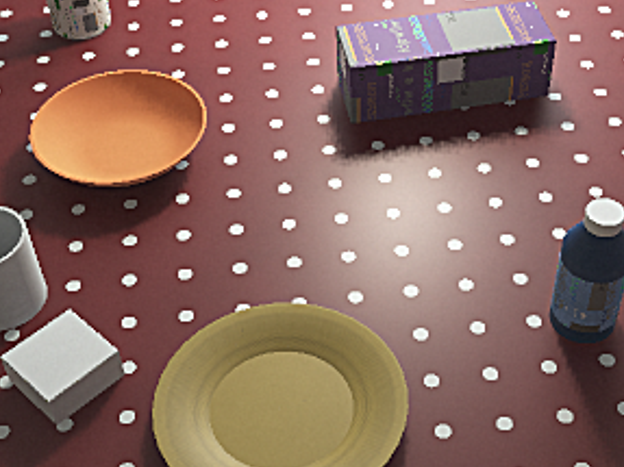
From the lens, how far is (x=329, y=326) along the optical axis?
90.1 centimetres

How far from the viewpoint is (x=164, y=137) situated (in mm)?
1096

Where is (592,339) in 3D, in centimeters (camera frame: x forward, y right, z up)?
(88.8, 23.8, -9.0)

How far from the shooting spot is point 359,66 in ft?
3.464

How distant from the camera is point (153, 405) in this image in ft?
2.786

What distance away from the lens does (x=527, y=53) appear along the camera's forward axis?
42.47 inches

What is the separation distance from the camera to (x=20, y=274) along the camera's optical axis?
2.964 feet

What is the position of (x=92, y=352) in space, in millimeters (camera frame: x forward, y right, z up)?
(868, -177, -97)

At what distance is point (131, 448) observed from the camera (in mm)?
840

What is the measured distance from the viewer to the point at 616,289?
84.8 centimetres

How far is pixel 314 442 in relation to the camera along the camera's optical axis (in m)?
0.832

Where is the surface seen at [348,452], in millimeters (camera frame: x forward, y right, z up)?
(817, 29, -169)
